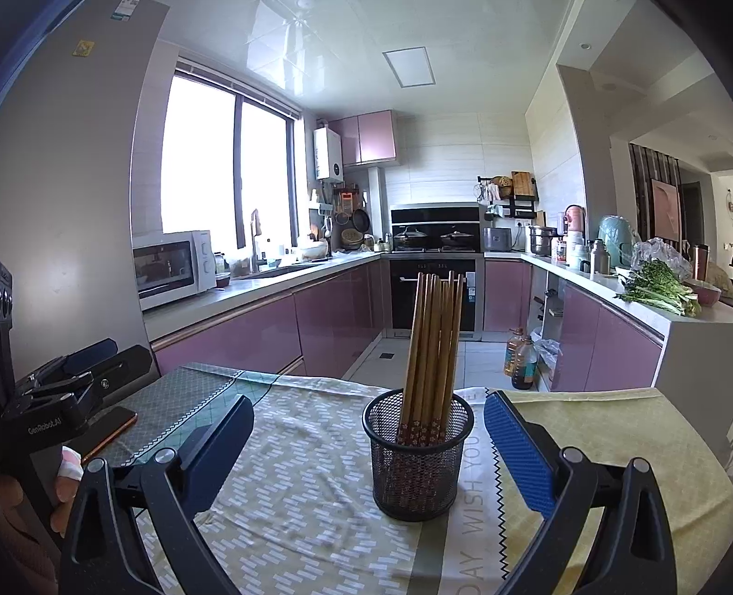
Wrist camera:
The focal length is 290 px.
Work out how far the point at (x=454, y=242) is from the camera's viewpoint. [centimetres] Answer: 244.1 centimetres
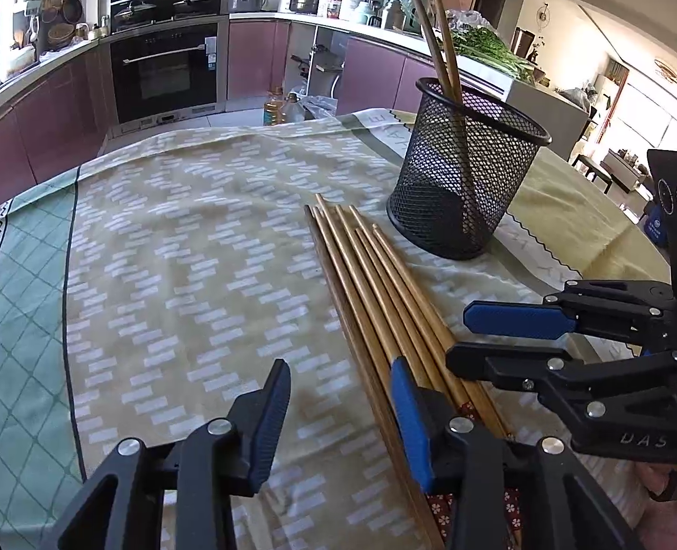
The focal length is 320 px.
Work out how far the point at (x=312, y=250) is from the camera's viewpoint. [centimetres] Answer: 18.6 centimetres
